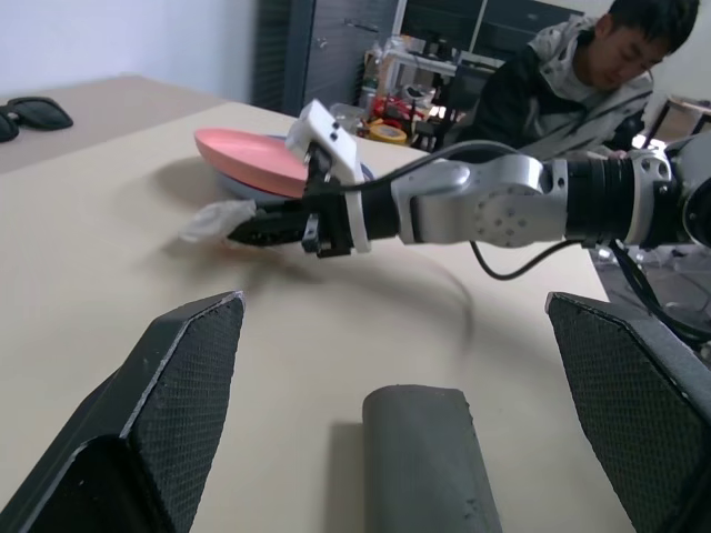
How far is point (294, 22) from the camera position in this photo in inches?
42.24

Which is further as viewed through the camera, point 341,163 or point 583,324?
point 341,163

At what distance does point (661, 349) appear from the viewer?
0.07m

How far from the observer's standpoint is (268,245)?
1.167 ft

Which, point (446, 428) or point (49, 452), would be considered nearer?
point (49, 452)

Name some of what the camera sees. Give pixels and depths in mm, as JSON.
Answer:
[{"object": "person", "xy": [578, 67], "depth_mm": 1045}]

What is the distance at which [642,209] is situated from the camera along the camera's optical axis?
0.907 ft

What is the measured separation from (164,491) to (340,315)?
0.865 ft

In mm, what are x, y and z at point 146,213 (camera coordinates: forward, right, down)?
(393, -188, -50)

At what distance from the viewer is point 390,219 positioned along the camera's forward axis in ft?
1.07

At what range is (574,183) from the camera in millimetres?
288

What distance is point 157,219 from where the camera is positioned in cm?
38.7

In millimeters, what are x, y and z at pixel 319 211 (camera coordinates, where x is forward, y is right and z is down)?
(330, -27, -43)

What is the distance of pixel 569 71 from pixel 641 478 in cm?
122.0

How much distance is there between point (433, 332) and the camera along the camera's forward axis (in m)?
0.33

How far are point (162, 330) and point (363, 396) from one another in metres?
0.20

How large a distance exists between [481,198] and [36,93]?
65.8 cm

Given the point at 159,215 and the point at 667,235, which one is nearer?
the point at 667,235
